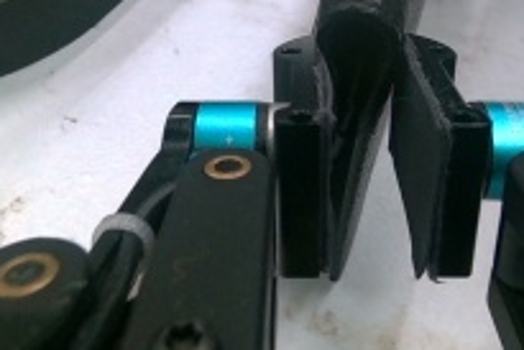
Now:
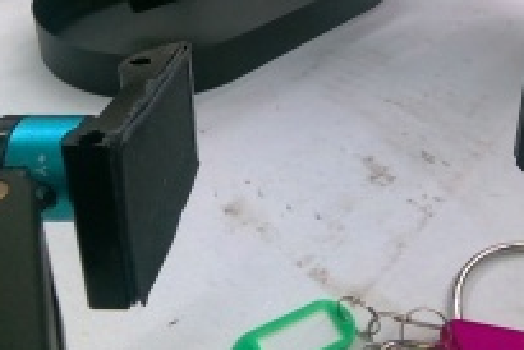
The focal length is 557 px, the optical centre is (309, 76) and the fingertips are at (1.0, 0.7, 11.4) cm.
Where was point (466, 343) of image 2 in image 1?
out of view
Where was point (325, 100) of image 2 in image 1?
[244, 24]
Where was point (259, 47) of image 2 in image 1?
out of view
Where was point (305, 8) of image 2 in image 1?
out of view
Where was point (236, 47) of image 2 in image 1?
out of view
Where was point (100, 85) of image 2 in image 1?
out of view
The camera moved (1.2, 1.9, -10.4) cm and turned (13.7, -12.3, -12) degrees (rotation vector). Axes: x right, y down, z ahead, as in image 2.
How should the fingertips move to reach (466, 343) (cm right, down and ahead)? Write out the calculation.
Same point in image 1: out of view, so can't triangulate
Estimated depth ≈ 19.3 cm
Right of the camera = (x - centre x) * depth / focal length = (466 - 309) * 19.3 / 557 = 5.4 cm
Down from the camera = (y - centre y) * depth / focal length = (343 - 76) * 19.3 / 557 = 9.3 cm
Offset = (right, down, depth) - fingertips = (5.4, 9.3, 19.3) - (1.0, 0.7, 11.4) = (4.4, 8.6, 7.9) cm
Is that point where the fingertips would close? no
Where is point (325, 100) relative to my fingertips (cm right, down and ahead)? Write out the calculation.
Same point in image 1: (244, 24)
Lens distortion: small
Without the rotation = (244, 24) rotated by (-13.7, 12.3, 12) degrees = (362, 158)
Parallax in y = 158 - 100 = 58 px
Pixels from centre = 158 - 76 = 82 px
Depth = (focal length * move down - pixels from centre * move ahead) / parallax = (557 * 1.9 - 82 * (-10.4)) / 58 = (1058.3 - (-852.8)) / 58 = 1911.1 / 58 = 32.9 cm
Right of the camera = (x - centre x) * depth / focal length = (325 - 309) * 32.9 / 557 = 0.9 cm
Down from the camera = (y - centre y) * depth / focal length = (100 - 76) * 32.9 / 557 = 1.4 cm
Offset = (right, down, depth) - fingertips = (0.9, 1.4, 32.9) - (1.0, 0.7, 11.4) = (-0.1, 0.7, 21.5) cm
Is that point where the fingertips would close? no
